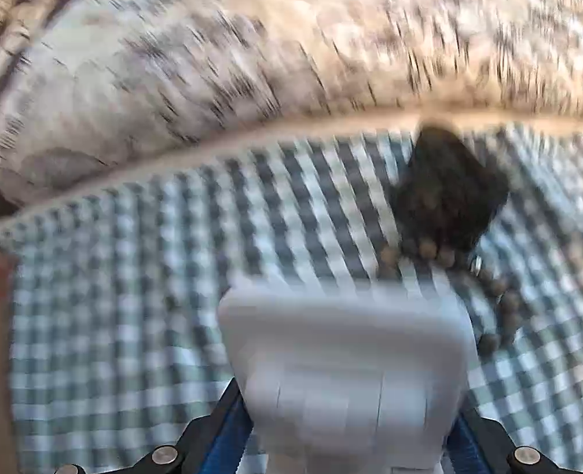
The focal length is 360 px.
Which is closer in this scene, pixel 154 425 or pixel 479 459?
pixel 479 459

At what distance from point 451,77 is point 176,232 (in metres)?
0.25

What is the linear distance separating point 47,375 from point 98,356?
1.80 inches

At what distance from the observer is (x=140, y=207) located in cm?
24.4

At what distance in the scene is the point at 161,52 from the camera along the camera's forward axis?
0.826ft

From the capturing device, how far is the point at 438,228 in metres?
0.21

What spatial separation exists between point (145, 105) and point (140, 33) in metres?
0.10

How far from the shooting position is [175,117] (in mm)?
264

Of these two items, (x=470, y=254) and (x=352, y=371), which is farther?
(x=470, y=254)

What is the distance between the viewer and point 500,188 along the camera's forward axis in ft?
0.63

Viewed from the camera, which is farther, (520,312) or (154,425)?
(520,312)

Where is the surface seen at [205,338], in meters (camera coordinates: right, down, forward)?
(-0.049, 0.054, 0.188)

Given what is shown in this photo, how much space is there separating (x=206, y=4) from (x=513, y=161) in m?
0.31

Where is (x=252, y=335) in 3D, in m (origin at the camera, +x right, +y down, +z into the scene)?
(-0.010, 0.024, 0.085)

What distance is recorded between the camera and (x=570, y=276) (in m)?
0.19

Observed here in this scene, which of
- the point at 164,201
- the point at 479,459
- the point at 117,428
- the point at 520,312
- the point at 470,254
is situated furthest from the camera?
the point at 164,201

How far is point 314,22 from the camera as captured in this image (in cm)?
25.3

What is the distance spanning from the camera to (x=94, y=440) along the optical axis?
15.7cm

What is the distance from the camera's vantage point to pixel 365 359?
0.08 metres

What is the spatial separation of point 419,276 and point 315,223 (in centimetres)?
7.3

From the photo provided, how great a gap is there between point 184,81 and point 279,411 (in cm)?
24.6

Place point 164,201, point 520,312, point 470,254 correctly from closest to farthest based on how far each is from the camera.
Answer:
point 520,312 < point 470,254 < point 164,201

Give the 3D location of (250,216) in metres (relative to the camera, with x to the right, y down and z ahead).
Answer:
(-0.026, -0.013, 0.231)
